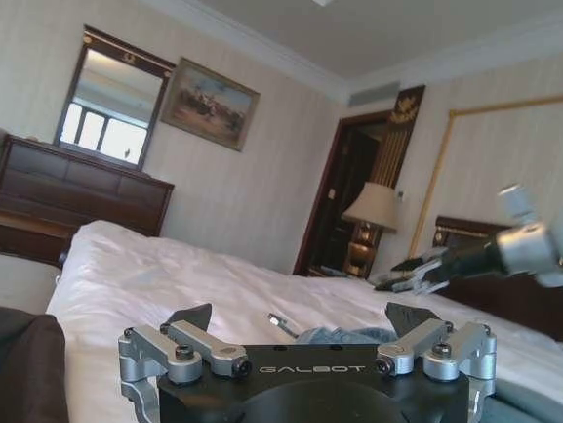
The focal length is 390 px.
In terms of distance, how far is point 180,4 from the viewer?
3.41 metres

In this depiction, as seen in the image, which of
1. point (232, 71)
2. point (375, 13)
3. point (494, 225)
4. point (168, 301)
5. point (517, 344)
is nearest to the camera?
point (168, 301)

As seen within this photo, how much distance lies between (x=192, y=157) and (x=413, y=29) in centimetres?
211.3

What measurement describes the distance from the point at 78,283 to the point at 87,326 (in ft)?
0.82

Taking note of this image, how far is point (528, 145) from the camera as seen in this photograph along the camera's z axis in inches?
89.73

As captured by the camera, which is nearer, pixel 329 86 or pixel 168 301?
pixel 168 301

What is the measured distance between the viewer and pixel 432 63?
3.17 m

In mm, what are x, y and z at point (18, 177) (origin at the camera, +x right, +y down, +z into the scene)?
(-1816, -235, 2631)

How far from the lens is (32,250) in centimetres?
274.5

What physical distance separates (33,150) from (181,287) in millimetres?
2342

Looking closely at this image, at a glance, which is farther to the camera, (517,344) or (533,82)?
(533,82)

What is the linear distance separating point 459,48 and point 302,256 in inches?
91.83

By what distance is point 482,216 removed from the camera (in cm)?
240.7

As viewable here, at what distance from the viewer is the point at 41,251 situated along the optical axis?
2.77 m

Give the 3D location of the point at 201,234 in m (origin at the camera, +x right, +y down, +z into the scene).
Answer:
(-0.766, 0.228, 3.682)

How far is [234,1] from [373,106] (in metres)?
1.56

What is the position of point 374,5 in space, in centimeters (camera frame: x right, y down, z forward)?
(65.8, -146.2, 276.7)

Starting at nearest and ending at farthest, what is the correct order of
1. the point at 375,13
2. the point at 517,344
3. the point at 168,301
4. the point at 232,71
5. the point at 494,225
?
1. the point at 168,301
2. the point at 517,344
3. the point at 494,225
4. the point at 375,13
5. the point at 232,71

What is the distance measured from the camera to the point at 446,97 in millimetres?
2958

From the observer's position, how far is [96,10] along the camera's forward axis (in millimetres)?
3139

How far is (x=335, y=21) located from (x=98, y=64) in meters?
1.96

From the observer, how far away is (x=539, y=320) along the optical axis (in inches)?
75.82

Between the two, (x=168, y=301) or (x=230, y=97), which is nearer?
(x=168, y=301)
